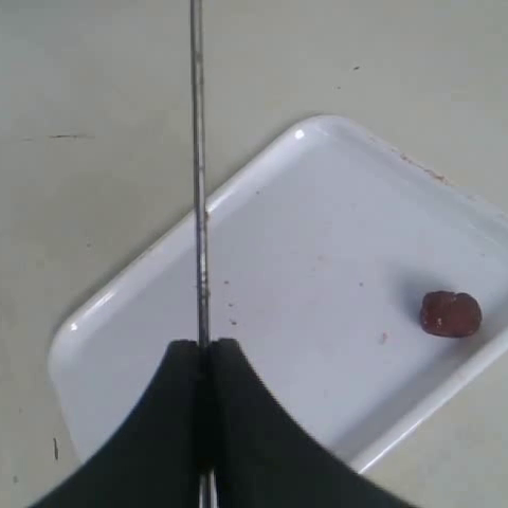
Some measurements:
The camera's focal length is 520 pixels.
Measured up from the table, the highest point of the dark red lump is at 1 inch.
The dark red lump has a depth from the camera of 9 inches.
